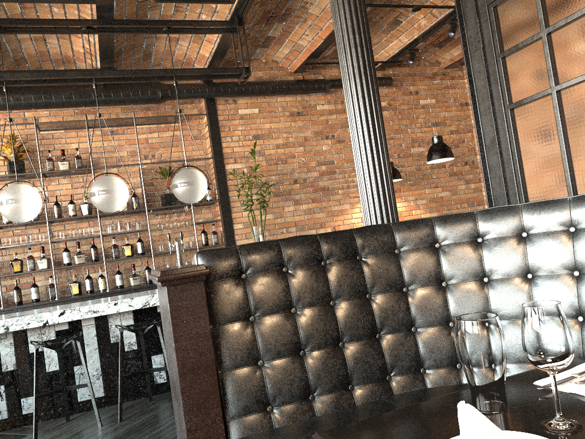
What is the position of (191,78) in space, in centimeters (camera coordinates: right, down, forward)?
(-101, -141, 506)

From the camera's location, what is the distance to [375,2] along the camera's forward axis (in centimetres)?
551

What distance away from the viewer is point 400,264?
2256mm

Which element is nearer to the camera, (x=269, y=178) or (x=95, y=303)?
(x=95, y=303)

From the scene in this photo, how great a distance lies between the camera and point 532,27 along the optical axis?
106 inches

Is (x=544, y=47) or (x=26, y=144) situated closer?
(x=544, y=47)

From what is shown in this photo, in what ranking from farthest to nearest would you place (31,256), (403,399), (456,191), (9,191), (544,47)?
(456,191), (31,256), (9,191), (544,47), (403,399)

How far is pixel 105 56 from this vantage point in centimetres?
559

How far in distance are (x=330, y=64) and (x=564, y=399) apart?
20.3 ft

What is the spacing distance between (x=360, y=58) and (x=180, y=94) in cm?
393

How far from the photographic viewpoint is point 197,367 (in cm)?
185

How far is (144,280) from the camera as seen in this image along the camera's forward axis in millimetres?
6575

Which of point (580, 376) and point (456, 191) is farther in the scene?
point (456, 191)

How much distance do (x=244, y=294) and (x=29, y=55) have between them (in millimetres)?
5084

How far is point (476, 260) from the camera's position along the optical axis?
7.19ft

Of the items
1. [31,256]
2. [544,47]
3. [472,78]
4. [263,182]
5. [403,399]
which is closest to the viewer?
[403,399]

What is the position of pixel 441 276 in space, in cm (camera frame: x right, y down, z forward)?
(66, 25, 223)

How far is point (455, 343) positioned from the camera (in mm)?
2156

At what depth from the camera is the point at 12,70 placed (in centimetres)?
559

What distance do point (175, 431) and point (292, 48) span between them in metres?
4.80

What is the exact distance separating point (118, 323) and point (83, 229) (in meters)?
2.09

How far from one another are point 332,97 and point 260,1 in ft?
7.92

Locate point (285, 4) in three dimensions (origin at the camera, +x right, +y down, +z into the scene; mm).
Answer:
(-77, -2303, 5438)
